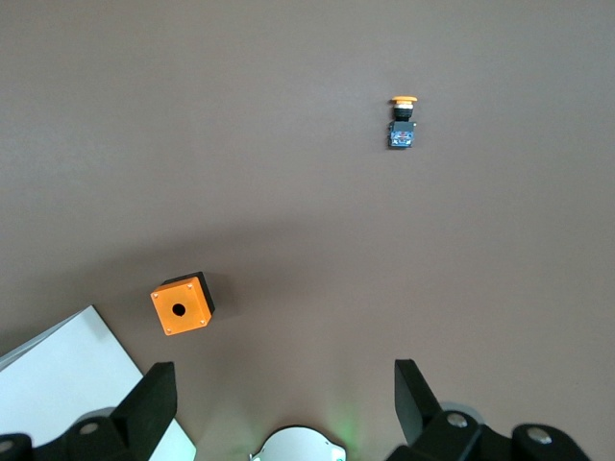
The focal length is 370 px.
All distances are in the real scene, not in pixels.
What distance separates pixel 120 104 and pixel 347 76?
0.367 meters

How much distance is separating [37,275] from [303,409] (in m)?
0.543

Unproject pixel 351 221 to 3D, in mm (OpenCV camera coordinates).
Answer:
(71, -18, 640)

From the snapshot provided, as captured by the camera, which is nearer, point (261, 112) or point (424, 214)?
point (261, 112)

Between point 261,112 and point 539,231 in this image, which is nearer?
point 261,112

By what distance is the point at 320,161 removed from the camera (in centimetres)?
61.9

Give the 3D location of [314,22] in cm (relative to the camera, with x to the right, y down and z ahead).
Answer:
(0.8, -32.5, 57.4)

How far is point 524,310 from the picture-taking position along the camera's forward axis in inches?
26.76

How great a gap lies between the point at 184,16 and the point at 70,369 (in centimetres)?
56.0

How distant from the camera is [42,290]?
657 millimetres

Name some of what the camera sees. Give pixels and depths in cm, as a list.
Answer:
- button (404, 124): 58.4 cm

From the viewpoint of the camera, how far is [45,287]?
656 mm

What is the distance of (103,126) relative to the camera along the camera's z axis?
602 millimetres

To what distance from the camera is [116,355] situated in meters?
0.651

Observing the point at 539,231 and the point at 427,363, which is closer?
the point at 539,231

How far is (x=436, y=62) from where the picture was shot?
1.931 ft

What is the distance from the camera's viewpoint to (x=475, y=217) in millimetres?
641

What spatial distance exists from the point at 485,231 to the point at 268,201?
381 millimetres
